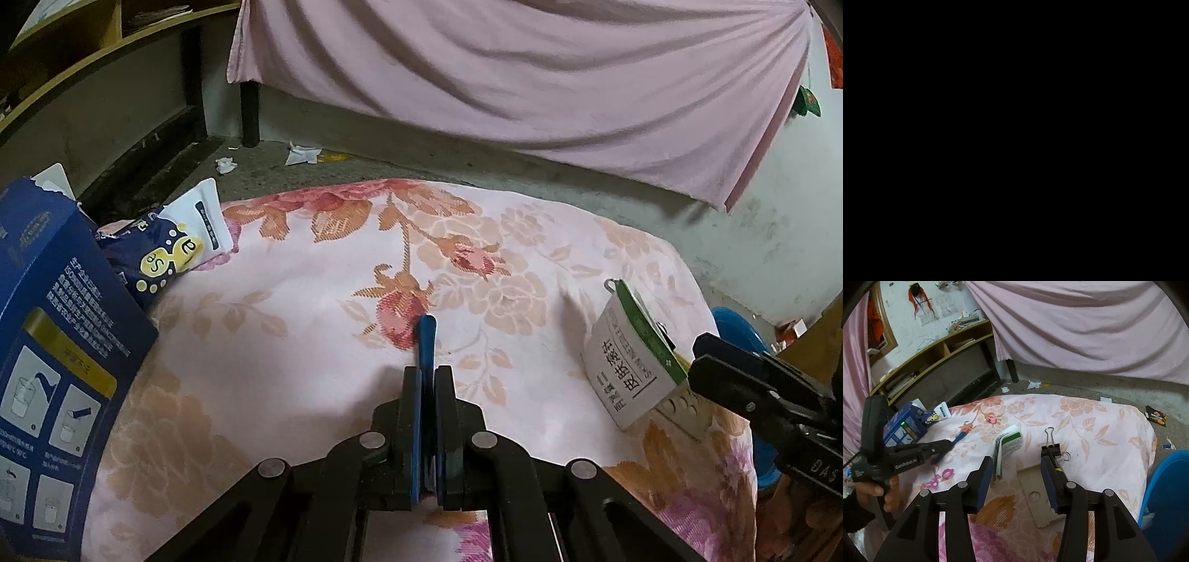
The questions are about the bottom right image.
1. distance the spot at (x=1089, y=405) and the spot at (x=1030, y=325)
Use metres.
It's about 0.848 m.
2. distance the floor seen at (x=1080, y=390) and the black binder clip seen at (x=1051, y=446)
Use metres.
It's about 0.986 m.
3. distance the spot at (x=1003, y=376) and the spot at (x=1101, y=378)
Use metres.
It's about 1.038 m.
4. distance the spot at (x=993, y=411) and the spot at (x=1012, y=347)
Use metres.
It's about 0.905 m.
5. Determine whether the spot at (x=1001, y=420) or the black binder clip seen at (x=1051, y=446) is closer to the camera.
The black binder clip seen at (x=1051, y=446) is closer.
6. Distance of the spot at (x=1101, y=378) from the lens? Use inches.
31.5 in or so.
